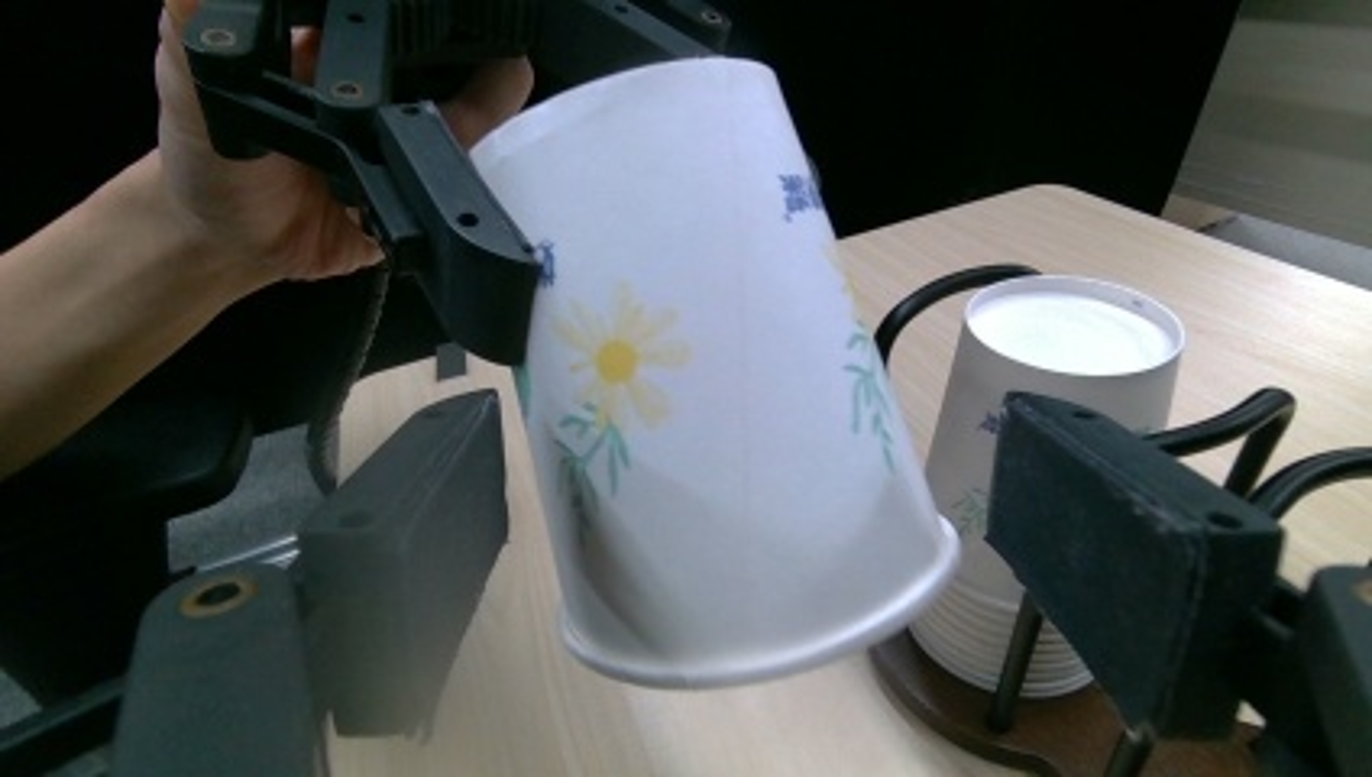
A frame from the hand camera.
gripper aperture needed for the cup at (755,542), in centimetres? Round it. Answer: around 5 cm
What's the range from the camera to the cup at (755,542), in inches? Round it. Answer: around 3 in
